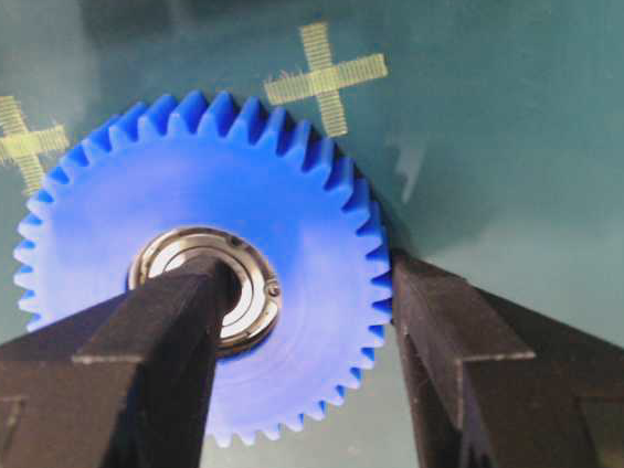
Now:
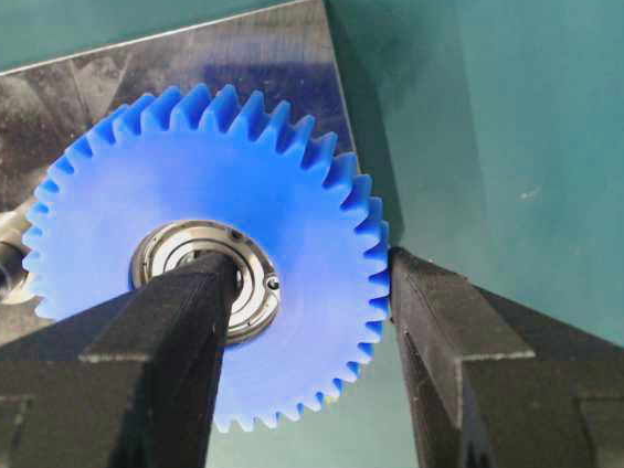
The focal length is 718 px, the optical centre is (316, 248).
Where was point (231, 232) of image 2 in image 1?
moved
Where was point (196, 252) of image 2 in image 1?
moved
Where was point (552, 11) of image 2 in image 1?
out of view
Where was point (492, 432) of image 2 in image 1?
on the gripper
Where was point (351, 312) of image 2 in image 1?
moved
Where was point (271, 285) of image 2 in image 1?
moved
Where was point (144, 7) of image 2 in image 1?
out of view
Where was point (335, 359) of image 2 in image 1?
moved
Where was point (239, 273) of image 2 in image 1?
moved
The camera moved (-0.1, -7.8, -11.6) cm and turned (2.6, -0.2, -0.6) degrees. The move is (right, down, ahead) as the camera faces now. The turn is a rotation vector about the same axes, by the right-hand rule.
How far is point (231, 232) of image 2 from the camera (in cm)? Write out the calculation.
Same point in image 1: it moved, so can't triangulate
Estimated depth ≈ 15.5 cm
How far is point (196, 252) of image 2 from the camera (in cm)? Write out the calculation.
Same point in image 1: it moved, so can't triangulate
Estimated depth ≈ 15.8 cm
